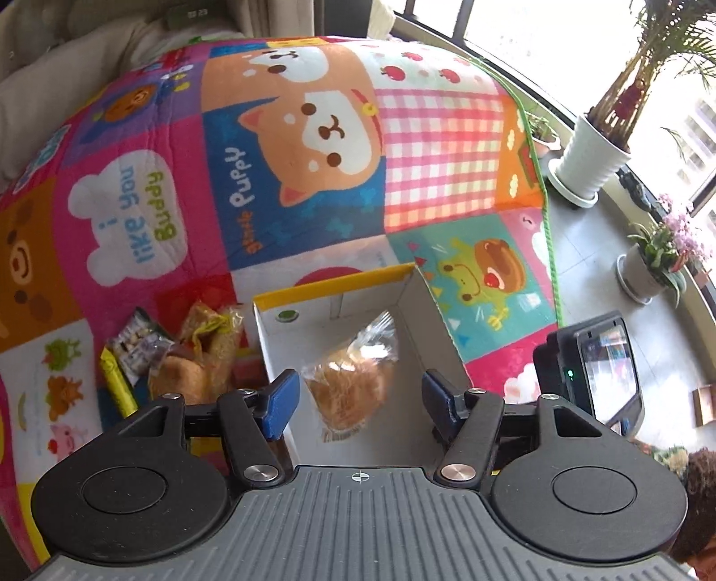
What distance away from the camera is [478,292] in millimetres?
411

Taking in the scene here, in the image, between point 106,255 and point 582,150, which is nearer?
point 106,255

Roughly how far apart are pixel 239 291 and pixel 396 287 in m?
0.178

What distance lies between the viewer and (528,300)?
0.421 m

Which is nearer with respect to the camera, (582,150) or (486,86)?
(486,86)

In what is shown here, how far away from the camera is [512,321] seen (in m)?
0.400

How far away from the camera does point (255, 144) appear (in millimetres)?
315

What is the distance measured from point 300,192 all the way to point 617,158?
1451 millimetres

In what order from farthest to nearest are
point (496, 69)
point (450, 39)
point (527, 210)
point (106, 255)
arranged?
1. point (450, 39)
2. point (496, 69)
3. point (527, 210)
4. point (106, 255)

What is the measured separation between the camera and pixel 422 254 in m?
0.428

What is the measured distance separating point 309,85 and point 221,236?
0.657 feet

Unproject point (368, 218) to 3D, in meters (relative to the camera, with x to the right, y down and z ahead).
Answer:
(0.013, -0.097, 0.412)

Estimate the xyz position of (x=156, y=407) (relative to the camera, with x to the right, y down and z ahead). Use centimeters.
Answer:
(-5.9, 3.3, 8.2)

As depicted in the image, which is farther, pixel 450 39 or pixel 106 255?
pixel 450 39

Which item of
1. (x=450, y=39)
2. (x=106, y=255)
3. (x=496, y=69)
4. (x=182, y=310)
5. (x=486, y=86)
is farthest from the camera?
(x=450, y=39)

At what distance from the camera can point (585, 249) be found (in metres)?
1.266

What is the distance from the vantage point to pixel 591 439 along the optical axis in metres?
0.062

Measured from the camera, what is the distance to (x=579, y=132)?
1.129m

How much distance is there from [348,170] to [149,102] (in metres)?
0.269

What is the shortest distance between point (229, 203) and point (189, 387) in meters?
0.192

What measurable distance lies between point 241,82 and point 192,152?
0.106 m

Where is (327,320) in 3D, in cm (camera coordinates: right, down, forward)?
(-3.3, 2.6, 34.9)

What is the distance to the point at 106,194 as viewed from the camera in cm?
26.7
